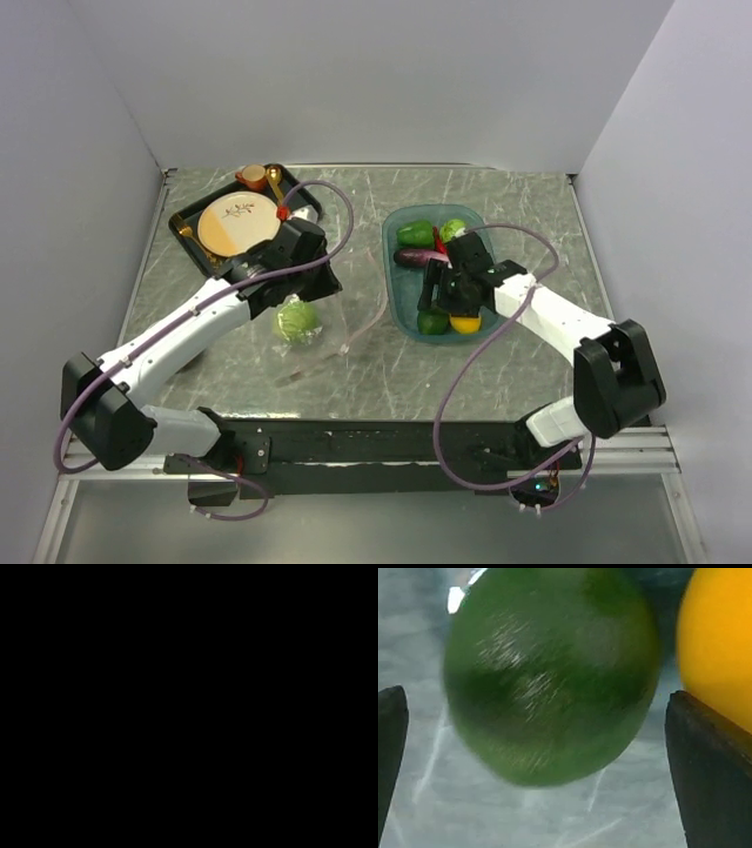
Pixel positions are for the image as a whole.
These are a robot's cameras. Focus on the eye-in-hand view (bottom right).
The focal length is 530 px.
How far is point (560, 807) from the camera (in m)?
0.244
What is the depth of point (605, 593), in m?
0.152
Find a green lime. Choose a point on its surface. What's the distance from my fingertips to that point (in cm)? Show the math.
Where the fingertips would meet: at (532, 702), depth ~ 14.9 cm
Green lime: at (553, 660), depth ~ 14.5 cm
Ahead = object depth - fingertip depth = 14.5 - 14.9 = -0.4 cm
Right of the fingertips ~ 0.6 cm
Down from the fingertips ~ -1.2 cm
Straight-line distance = sqrt(ahead**2 + right**2 + down**2) = sqrt((-0.4)**2 + 0.6**2 + (-1.2)**2) = 1.4 cm
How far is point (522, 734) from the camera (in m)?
0.150
